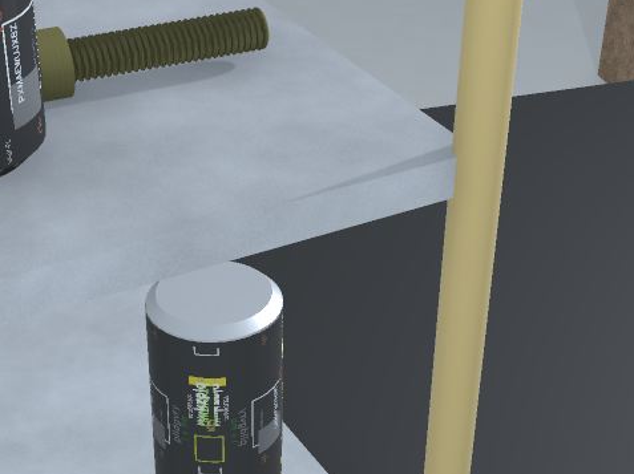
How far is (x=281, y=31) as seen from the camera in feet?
1.742

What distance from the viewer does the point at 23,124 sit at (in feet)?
1.369

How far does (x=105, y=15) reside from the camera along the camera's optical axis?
21.30 inches

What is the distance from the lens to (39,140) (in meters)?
0.429

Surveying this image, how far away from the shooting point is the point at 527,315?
0.767m

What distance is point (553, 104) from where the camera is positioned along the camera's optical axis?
3.308 feet

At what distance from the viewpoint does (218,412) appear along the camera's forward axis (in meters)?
0.508

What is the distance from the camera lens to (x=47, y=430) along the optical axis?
64.5cm

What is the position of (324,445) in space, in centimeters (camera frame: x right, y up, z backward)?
(0.4, -10.5, -66.4)

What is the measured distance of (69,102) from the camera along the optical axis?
472mm
